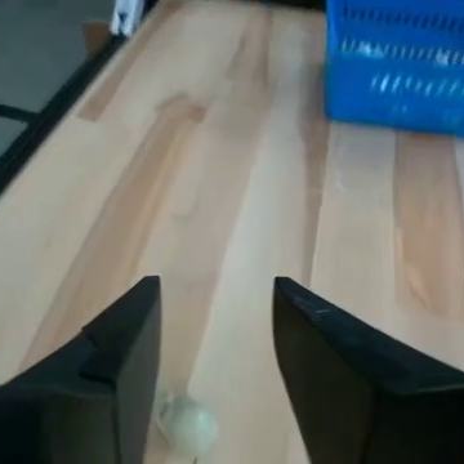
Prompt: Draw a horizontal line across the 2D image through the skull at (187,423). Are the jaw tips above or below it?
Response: above

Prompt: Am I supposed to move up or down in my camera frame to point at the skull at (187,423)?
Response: down

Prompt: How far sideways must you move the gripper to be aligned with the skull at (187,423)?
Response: left by 0.4 inches

